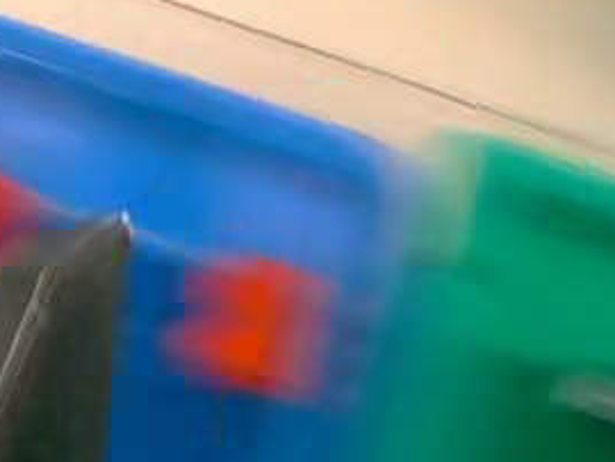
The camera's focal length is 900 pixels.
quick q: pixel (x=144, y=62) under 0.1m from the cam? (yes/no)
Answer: no
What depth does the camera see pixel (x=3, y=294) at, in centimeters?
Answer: Depth: 7.3cm.
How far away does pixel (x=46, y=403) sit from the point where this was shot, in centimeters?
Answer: Close to 7.0cm.
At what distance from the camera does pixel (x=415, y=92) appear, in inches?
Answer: It's 11.2in away.
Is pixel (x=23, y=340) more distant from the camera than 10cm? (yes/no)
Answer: no
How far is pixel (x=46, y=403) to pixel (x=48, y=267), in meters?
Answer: roughly 0.013m
